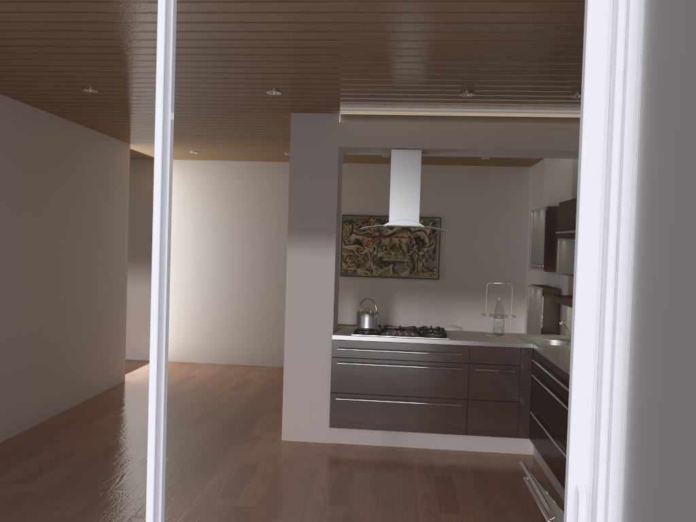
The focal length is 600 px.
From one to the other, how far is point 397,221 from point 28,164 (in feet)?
10.1

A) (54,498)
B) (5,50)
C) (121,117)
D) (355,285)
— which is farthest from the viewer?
(355,285)

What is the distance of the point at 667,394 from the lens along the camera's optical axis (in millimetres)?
1400

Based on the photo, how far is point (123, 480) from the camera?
4.06m

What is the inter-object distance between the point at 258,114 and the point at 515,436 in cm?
334

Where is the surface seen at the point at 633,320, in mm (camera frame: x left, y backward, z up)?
(-664, -1403, -138)

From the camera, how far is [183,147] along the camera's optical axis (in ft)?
22.9

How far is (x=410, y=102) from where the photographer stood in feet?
14.6

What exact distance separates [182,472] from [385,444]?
1625mm

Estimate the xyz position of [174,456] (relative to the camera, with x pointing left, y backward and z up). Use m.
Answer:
(1.31, -4.55, -1.47)

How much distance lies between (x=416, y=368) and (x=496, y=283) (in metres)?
1.05

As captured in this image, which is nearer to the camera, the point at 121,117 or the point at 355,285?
the point at 121,117

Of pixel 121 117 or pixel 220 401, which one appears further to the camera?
pixel 220 401

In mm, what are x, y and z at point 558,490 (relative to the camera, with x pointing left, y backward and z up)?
(-1420, -4068, -1548)

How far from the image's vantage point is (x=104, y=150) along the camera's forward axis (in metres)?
6.23

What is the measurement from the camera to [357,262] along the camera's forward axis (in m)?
7.84

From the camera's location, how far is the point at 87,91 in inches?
173

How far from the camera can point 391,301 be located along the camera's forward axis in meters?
7.83

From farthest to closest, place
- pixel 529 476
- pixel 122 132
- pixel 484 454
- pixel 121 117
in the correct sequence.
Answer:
1. pixel 122 132
2. pixel 121 117
3. pixel 484 454
4. pixel 529 476

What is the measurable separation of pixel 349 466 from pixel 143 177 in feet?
17.2

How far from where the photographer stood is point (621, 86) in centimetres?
141

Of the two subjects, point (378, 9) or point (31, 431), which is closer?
point (378, 9)

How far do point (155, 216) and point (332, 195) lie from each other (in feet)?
11.3
